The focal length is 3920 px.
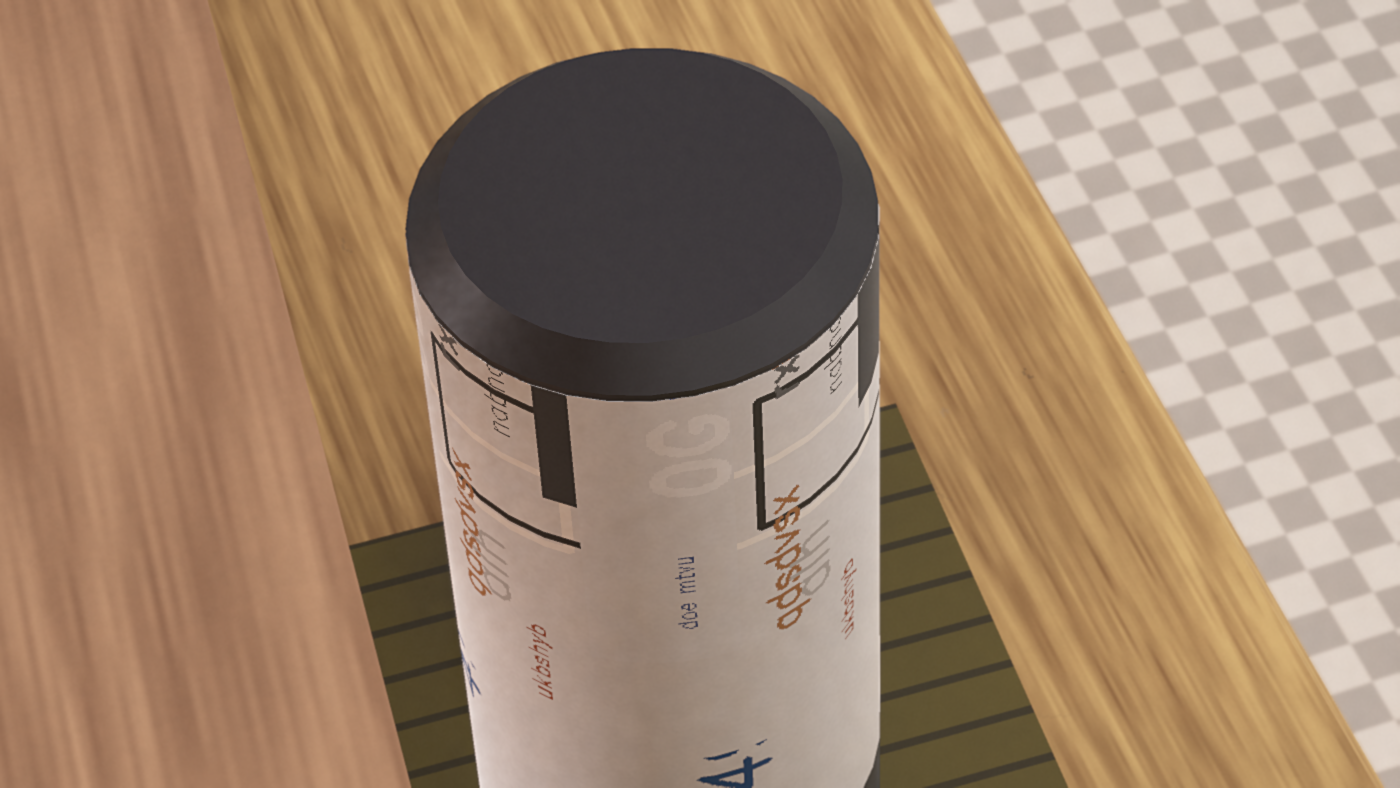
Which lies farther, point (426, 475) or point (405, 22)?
point (405, 22)

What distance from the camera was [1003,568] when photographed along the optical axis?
22.38 inches

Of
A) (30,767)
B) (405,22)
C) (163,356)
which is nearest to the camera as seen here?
(30,767)

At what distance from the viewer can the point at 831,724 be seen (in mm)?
483

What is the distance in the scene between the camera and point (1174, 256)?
1.586 m

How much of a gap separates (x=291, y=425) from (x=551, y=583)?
18.0 centimetres

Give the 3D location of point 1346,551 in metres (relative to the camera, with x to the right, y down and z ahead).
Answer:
(0.245, 0.060, 1.486)

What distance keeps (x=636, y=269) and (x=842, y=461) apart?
1.47 inches

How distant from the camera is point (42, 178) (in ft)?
0.945

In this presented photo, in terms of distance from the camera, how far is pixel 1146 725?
55.0cm

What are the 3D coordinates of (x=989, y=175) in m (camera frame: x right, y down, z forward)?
(0.046, -0.034, 0.619)

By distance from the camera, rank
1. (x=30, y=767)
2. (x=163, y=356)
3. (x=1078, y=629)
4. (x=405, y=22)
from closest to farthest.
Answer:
(x=30, y=767) → (x=163, y=356) → (x=1078, y=629) → (x=405, y=22)

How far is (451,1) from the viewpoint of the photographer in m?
0.649

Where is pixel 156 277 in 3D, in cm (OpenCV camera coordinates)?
(-3.9, -0.8, 28.1)

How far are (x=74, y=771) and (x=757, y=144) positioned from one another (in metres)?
0.198

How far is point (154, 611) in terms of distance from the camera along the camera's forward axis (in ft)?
0.859

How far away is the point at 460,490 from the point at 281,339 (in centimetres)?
17.6

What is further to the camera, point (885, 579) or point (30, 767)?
point (885, 579)

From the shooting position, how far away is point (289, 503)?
267mm

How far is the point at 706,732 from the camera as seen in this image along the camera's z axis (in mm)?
469

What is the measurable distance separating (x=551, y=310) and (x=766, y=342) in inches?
0.93

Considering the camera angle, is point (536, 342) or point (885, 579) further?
point (885, 579)

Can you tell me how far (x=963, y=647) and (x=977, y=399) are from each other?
47 mm
